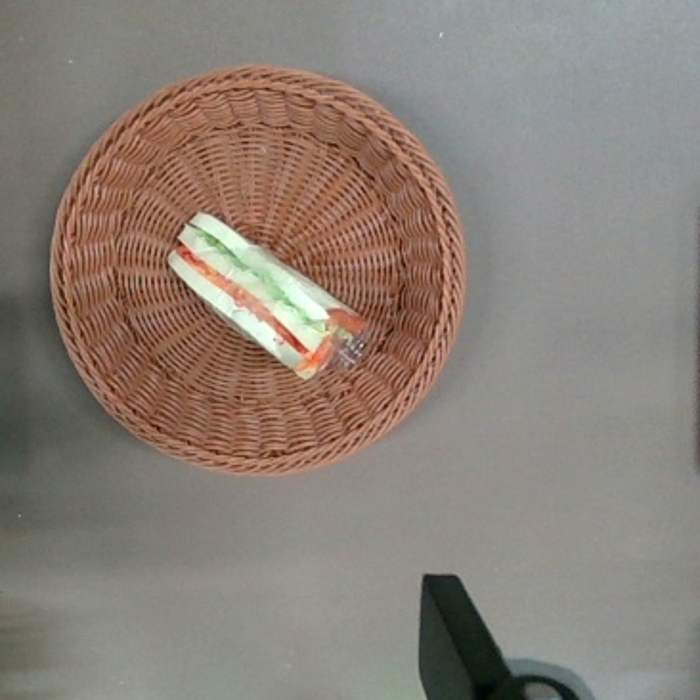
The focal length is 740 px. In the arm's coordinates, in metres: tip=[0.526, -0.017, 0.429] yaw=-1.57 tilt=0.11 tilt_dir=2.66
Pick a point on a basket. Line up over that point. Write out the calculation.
Basket: at (289, 155)
Going straight down, the gripper lands at: (265, 299)
Gap right in the picture ≈ 0.014 m
Gap up in the picture ≈ 0.089 m
Picture right, in the arm's axes = (cos(yaw), sin(yaw)) = (cos(-1.57), sin(-1.57)) = (0.001, -1.000)
Picture up, in the arm's axes = (-sin(yaw), cos(yaw)) = (1.000, 0.001)
Move = gap right × picture right + gap up × picture up = 0.014 × (0.001, -1.000) + 0.089 × (1.000, 0.001) = (0.089, -0.014) m
New position = tip + move = (0.526, -0.017) + (0.089, -0.014) = (0.615, -0.031) m
Distance to move = √(0.089² + (-0.014)²) = 0.090 m
Already lined up (within 0.02 m)? 0.090 ≥ 0.02, so no
